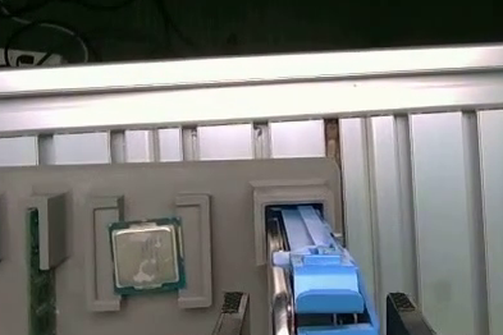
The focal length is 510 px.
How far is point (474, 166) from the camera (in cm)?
29.0
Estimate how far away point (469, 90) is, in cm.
29.0
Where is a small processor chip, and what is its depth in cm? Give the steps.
Pixel: (147, 256)
Edge pixels: (144, 220), (149, 291)
Apparent size = √((149 - 144)² + (291 - 220)²) = 71 px
Real size ≈ 3.7 cm
Depth = focal length × real size / apparent size = 510 × 3.7 / 71 = 26.6 cm
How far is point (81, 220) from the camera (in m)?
0.266
